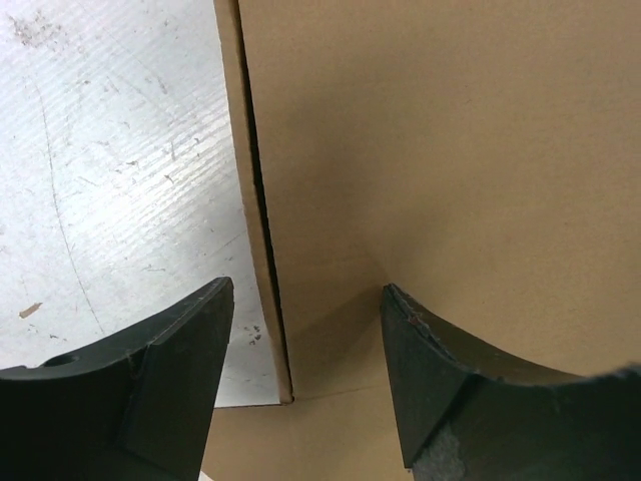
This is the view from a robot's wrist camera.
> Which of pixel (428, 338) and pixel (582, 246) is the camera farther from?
pixel (582, 246)
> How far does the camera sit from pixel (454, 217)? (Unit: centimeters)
15.3
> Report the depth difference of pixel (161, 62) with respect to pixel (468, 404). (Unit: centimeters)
11.7
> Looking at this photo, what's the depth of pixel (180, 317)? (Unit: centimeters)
10.3
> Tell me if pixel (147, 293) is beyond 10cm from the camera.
yes
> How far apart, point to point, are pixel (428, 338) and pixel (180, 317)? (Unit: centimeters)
6.2
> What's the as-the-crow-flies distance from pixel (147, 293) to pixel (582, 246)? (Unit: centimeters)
20.2
